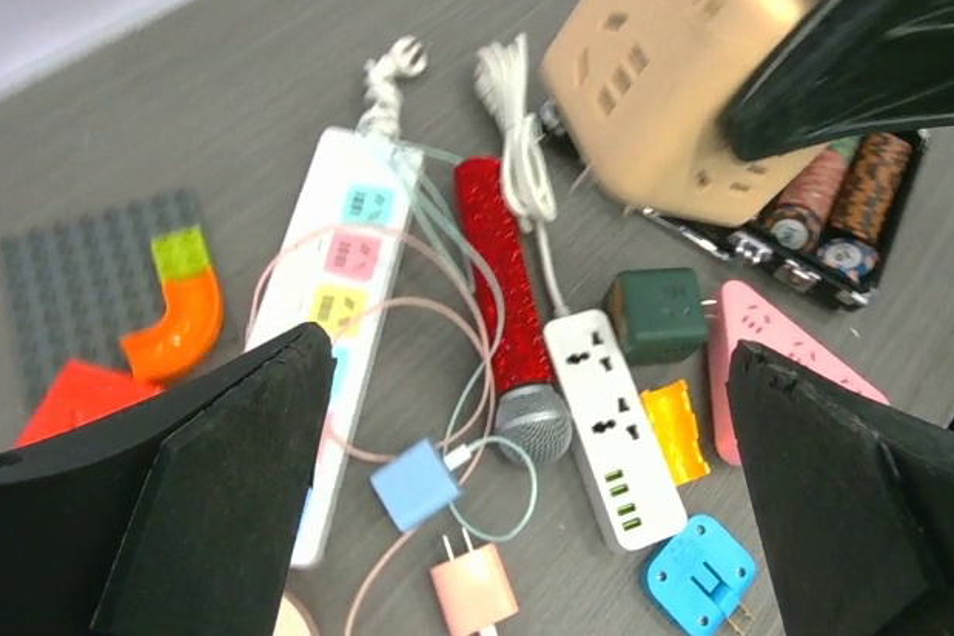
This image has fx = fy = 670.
Query: If arms enter from the left and right edges of the photo and the nearer arm always does the grasp, should the right arm take the long white power strip near <637, 501>?
(A) yes
(B) no
Result: A
Query: Which side of the image, right or left, is farther from the pink charger near <749, 321>?
(A) right
(B) left
Result: B
